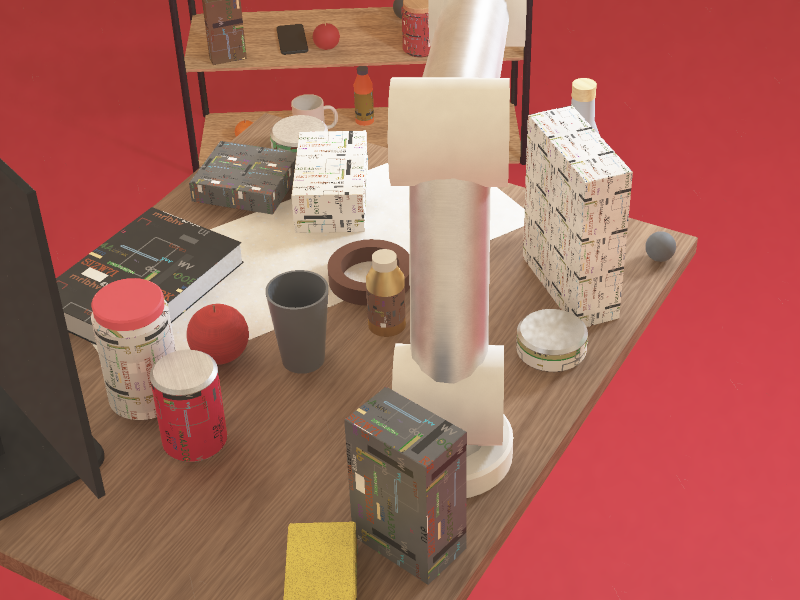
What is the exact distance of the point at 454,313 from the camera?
4.679ft

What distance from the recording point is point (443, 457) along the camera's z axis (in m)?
1.34

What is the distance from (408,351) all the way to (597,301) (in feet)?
1.08

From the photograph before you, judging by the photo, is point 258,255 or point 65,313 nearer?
point 65,313

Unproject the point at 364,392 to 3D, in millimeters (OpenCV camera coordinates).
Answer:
(-42, 109, 1653)

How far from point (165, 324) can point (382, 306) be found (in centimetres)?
27.7

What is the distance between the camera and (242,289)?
1.81 m

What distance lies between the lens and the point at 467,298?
1424mm

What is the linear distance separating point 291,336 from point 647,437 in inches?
55.13

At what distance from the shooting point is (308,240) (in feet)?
6.20

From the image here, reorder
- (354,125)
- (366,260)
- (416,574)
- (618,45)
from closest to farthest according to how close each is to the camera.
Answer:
(416,574) → (366,260) → (354,125) → (618,45)

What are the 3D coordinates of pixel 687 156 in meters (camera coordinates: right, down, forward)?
(0.754, -0.376, 3.668)

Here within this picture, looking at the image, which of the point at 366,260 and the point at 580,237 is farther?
the point at 366,260

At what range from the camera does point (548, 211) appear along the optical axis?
5.652 feet

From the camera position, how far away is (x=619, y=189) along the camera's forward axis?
161.7 centimetres

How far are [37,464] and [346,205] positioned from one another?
0.55 m

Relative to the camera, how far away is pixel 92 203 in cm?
357.3
